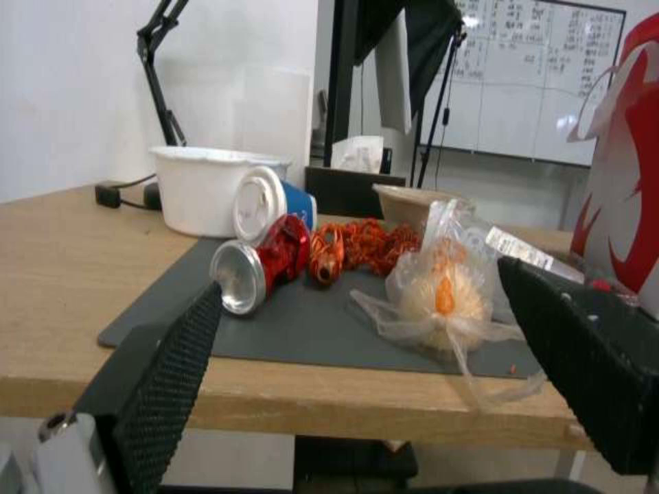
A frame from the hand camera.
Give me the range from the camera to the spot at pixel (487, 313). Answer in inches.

10.9 inches

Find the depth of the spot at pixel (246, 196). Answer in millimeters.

434 millimeters

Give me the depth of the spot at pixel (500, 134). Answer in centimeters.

251.0 centimeters

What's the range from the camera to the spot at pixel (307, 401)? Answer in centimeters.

21.2 centimeters

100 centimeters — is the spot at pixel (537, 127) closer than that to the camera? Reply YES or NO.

NO

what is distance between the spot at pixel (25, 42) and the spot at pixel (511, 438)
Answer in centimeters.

102.7 centimeters

